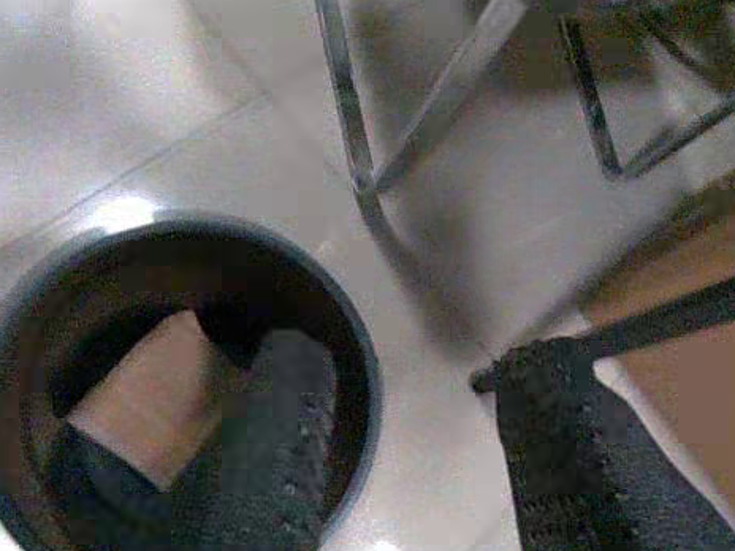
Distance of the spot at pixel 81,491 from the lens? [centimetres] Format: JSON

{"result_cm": 52.4}

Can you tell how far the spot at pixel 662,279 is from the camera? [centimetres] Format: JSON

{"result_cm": 62.9}

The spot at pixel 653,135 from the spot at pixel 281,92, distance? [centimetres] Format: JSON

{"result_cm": 49.1}

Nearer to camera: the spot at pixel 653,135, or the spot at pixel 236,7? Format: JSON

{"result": "spot at pixel 236,7"}

